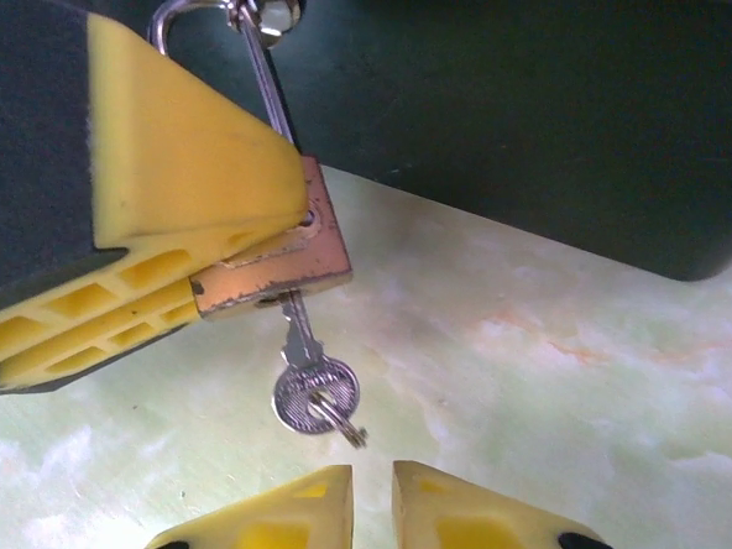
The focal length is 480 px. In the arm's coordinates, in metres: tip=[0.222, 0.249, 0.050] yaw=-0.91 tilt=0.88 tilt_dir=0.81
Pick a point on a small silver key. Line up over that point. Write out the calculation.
Small silver key: at (313, 393)
Going straight down, the gripper lands at: (398, 495)
Gap right in the image ≈ -0.011 m
Gap up in the image ≈ 0.018 m
Image right, in the arm's axes = (cos(yaw), sin(yaw)) = (cos(-0.91), sin(-0.91)) = (0.614, -0.790)
Image up, in the arm's axes = (-sin(yaw), cos(yaw)) = (0.790, 0.614)
Move = gap right · image right + gap up · image up = -0.011 · (0.614, -0.790) + 0.018 · (0.790, 0.614) = (0.007, 0.020) m
New position = tip + move = (0.222, 0.249) + (0.007, 0.020) = (0.229, 0.269) m
Distance to move = √(0.007² + 0.020²) = 0.021 m
Lined up before the move (within 0.02 m)? 0.021 ≥ 0.02, so no
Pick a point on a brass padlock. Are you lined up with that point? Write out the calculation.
Brass padlock: at (275, 265)
Going straight down, the gripper lands at: (398, 495)
Gap right in the image ≈ -0.012 m
Gap up in the image ≈ 0.036 m
Image right, in the arm's axes = (cos(yaw), sin(yaw)) = (cos(-0.91), sin(-0.91)) = (0.614, -0.790)
Image up, in the arm's axes = (-sin(yaw), cos(yaw)) = (0.790, 0.614)
Move = gap right · image right + gap up · image up = -0.012 · (0.614, -0.790) + 0.036 · (0.790, 0.614) = (0.021, 0.032) m
New position = tip + move = (0.222, 0.249) + (0.021, 0.032) = (0.243, 0.281) m
Distance to move = √(0.021² + 0.032²) = 0.038 m
Lined up (within 0.02 m)? 0.038 ≥ 0.02, so no
